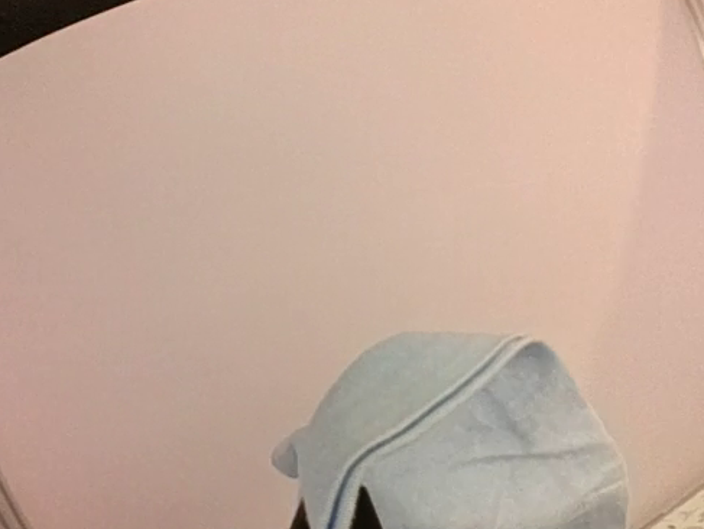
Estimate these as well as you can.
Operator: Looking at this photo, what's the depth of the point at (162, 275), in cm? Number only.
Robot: 49.6
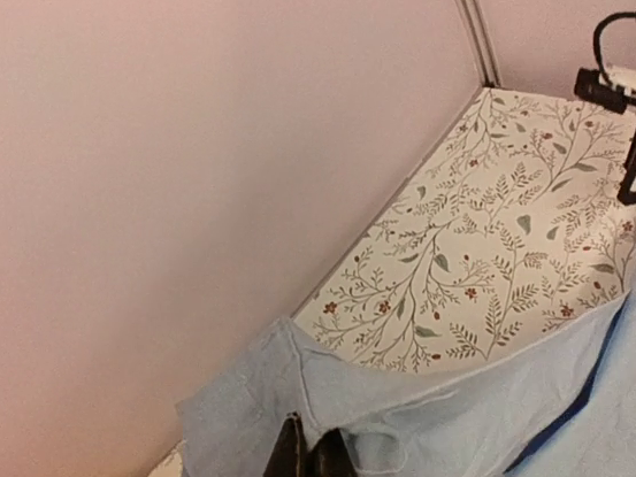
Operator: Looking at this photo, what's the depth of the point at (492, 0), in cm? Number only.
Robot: 54.8
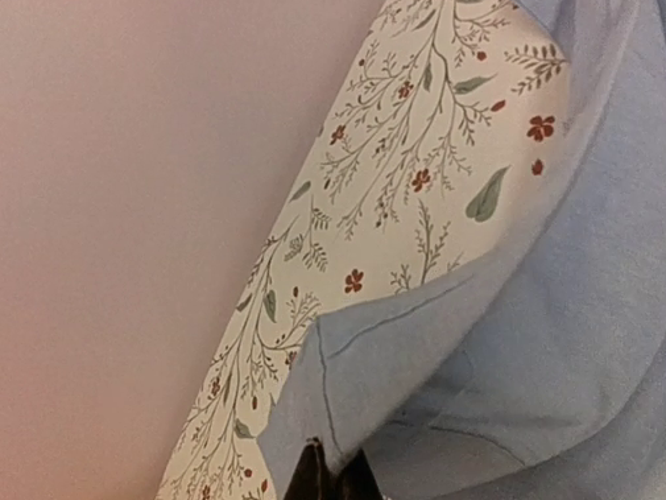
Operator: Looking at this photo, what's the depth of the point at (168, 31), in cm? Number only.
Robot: 32.6
